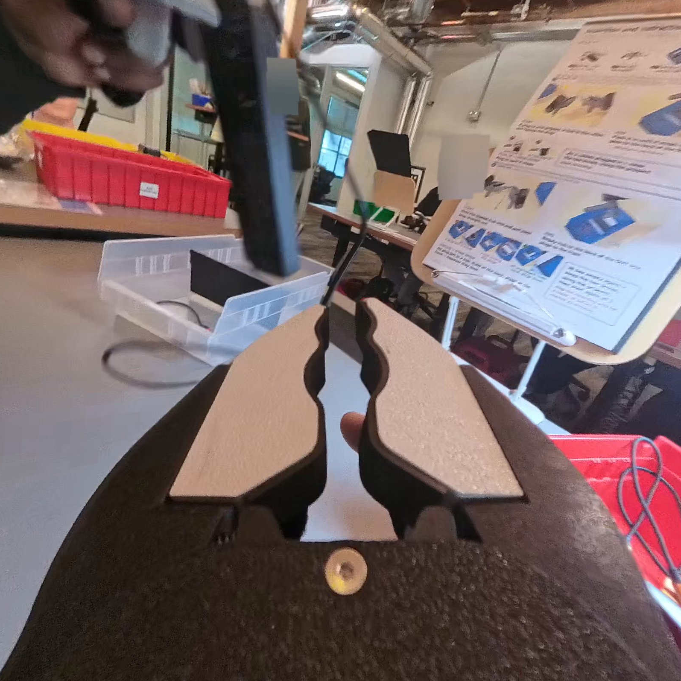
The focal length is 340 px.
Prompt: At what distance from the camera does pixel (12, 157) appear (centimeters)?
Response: about 86.2 centimeters

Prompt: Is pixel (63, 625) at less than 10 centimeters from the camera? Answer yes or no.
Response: yes

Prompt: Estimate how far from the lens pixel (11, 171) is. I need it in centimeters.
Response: about 83.7 centimeters

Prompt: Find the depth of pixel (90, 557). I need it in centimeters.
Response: about 5.7 centimeters

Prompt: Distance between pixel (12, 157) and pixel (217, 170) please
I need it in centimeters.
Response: about 346.9 centimeters

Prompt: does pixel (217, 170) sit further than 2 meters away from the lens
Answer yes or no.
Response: yes

